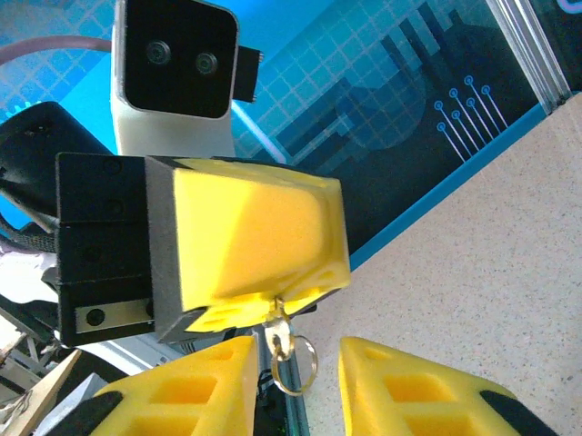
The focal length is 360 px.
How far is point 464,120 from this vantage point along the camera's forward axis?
28.54 inches

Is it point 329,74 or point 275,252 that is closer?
point 275,252

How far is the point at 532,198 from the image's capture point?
1.758ft

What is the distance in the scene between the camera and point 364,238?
2.577 ft

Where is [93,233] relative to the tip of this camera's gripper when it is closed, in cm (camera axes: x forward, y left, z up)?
(2.9, 7.0, 3.0)

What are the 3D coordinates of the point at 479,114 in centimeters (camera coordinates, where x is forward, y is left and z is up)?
(72.4, -38.4, 21.9)

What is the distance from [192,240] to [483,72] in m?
0.794

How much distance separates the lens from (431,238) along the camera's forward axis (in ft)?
2.065

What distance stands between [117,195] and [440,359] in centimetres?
44.0

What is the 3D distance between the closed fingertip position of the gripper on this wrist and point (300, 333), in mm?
619

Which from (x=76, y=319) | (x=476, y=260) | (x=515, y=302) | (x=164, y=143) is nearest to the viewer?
(x=76, y=319)

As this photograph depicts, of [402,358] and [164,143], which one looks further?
[164,143]

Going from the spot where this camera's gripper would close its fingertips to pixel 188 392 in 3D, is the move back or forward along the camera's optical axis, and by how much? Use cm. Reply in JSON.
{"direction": "back", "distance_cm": 2.0}

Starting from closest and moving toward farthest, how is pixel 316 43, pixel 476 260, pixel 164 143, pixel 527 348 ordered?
pixel 164 143 → pixel 527 348 → pixel 476 260 → pixel 316 43

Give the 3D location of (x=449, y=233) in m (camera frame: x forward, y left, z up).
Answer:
(0.605, -0.268, -0.021)

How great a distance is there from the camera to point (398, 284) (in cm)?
59.6

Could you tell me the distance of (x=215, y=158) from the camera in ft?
0.412

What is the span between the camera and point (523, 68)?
698 millimetres

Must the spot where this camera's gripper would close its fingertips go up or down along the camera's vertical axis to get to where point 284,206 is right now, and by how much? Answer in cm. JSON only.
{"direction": "up", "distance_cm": 3.8}

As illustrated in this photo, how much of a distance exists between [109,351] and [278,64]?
1.766 feet

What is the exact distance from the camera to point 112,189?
4.91 inches

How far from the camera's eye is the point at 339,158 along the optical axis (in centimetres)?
72.4

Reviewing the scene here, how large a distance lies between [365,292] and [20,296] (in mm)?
504

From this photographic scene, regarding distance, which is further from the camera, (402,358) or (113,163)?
(113,163)

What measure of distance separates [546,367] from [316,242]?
0.401 meters

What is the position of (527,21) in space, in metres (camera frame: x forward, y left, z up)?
(0.642, -0.429, 0.366)

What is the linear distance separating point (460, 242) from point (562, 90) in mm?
409
